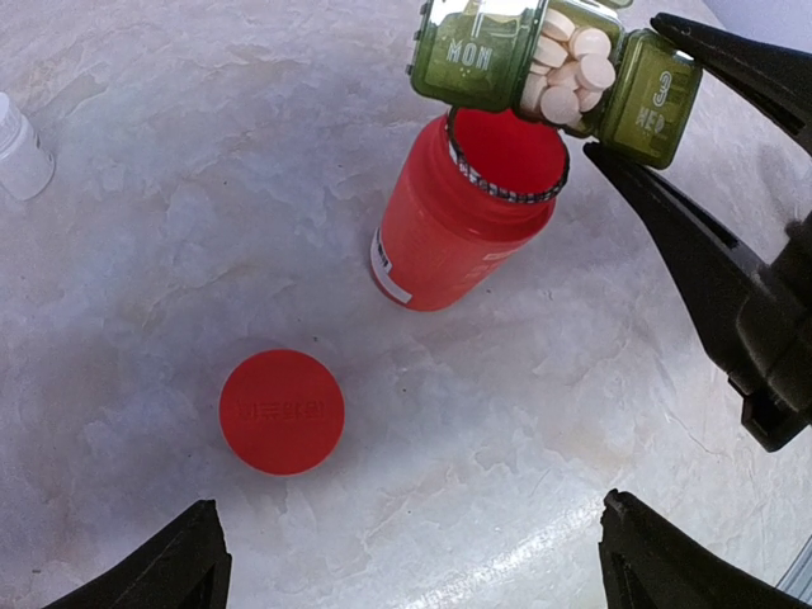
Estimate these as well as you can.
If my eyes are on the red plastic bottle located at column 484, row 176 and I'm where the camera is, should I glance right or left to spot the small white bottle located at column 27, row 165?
left
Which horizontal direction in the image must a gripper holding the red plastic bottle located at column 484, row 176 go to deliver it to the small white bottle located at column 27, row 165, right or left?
left
